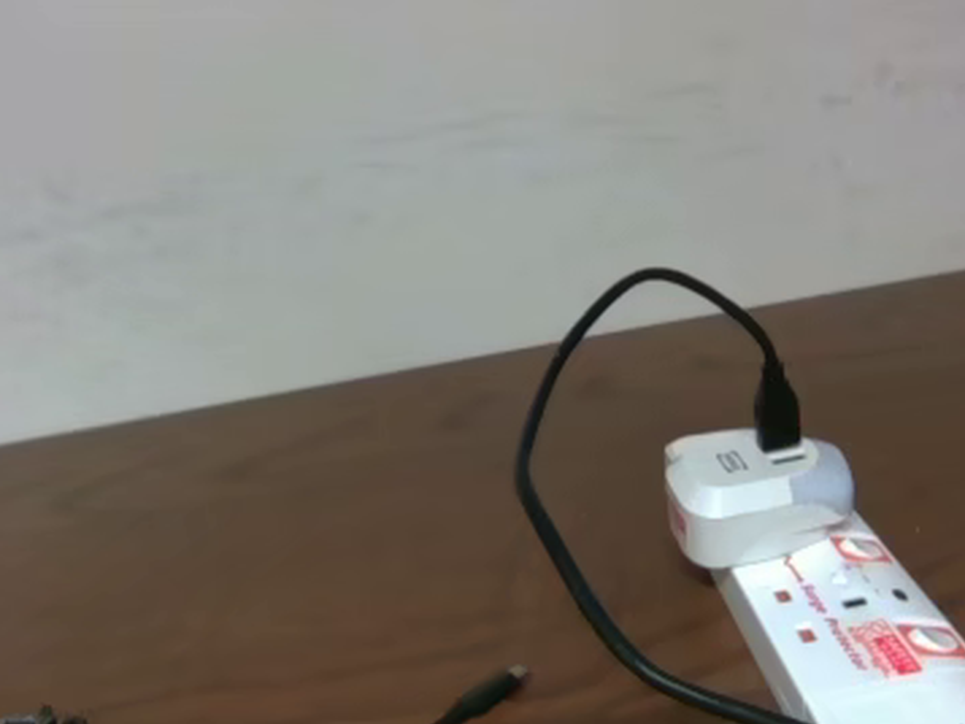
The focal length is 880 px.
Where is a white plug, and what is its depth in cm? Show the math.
Location: (755, 503)
Opposite edges: (671, 508), (850, 480)
Size in the image = sqrt((850 - 671)^2 + (508 - 480)^2) = 181 px
Actual size: about 6.9 cm
Depth = focal length * actual size / size in the image = 880 * 6.9 / 181 = 33.5 cm
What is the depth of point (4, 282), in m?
0.559
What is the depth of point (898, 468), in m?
0.425
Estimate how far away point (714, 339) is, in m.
0.579
